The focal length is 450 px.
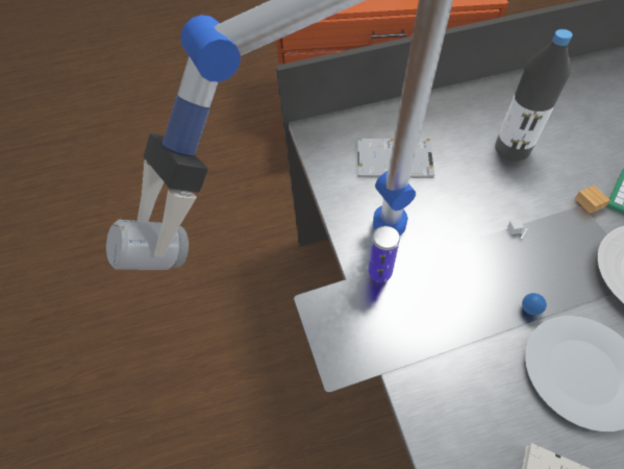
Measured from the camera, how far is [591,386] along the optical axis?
807 millimetres

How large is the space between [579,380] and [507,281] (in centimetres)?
21.5

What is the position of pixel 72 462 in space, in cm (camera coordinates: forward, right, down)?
(135.7, -72.3, 68.6)

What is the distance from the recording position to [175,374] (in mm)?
1493

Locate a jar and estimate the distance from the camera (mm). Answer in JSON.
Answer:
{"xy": [142, 245], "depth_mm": 639}

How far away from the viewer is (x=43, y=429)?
141.3cm

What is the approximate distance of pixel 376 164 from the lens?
111.7 cm

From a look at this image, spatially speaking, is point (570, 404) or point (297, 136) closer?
point (570, 404)

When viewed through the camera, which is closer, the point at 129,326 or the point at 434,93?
the point at 434,93

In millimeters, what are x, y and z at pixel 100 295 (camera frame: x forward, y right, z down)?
(1670, -788, 226)

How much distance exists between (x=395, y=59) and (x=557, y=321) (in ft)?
2.39

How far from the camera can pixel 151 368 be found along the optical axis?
4.947ft

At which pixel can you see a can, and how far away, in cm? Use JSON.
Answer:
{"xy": [383, 253], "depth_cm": 84.4}

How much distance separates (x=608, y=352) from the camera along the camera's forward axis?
0.84 m

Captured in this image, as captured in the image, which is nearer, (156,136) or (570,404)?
(156,136)

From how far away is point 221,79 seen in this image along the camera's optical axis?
0.59m

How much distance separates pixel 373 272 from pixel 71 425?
114.1 cm

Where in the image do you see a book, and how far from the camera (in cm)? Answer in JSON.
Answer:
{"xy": [379, 154], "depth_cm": 113.4}

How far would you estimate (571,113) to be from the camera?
3.935ft

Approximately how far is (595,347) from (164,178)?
81.5 centimetres

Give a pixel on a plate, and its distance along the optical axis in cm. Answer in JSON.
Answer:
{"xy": [585, 372], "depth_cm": 82.1}
